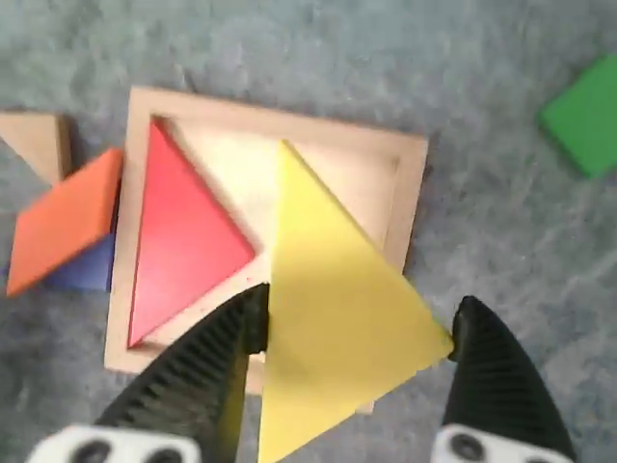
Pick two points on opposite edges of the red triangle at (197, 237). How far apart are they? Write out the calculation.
True size: about 4.9 cm
Opposite edges: (140, 232), (250, 243)
Size in the image = sqrt((250 - 140)^2 + (243 - 232)^2) = 111 px
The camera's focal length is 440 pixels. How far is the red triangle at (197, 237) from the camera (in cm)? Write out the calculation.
Depth = focal length * true size / size in the image = 440 * 4.9 / 111 = 19.4 cm
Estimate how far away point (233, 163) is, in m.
0.191
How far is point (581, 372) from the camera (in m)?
0.202
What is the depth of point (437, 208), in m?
0.194
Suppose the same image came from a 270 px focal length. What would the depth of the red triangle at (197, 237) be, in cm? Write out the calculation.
Depth = focal length * true size / size in the image = 270 * 4.9 / 111 = 11.9 cm
